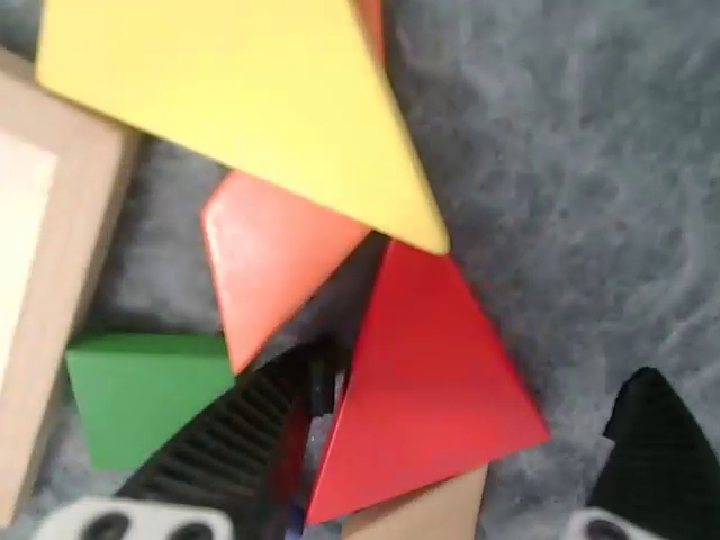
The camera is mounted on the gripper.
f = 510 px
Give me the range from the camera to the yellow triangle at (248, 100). The depth is 3.0 in.
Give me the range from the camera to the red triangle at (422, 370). The depth is 4.3 in.
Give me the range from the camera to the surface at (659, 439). The depth is 3.5 in.
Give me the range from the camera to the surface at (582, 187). The depth is 3.8 in.
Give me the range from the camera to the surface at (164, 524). The depth is 2.8 in.
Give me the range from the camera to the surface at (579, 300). The depth is 4.2 in.
